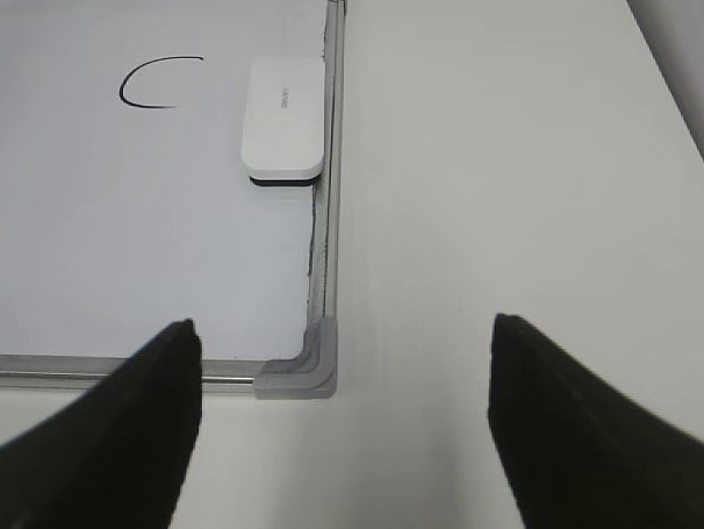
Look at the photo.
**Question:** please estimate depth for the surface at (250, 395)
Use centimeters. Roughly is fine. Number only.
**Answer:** 34

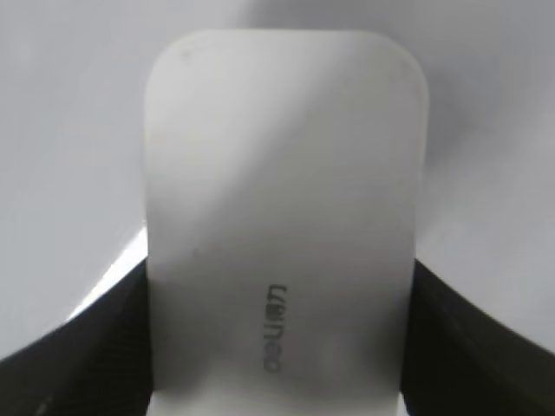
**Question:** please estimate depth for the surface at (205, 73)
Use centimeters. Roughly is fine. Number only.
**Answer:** 9

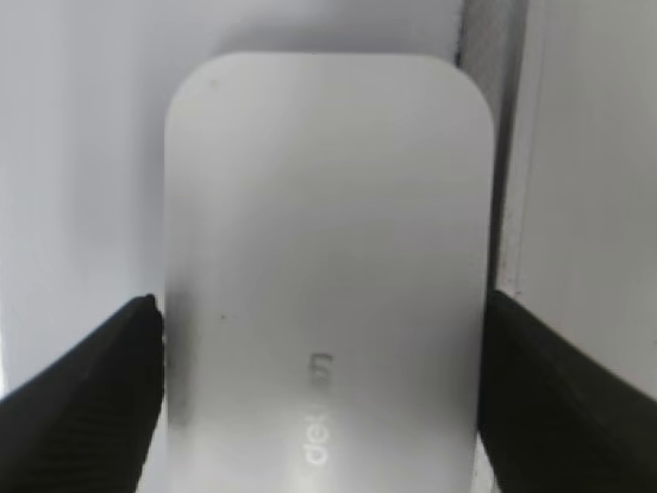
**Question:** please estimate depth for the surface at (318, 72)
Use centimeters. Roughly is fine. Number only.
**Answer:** 10

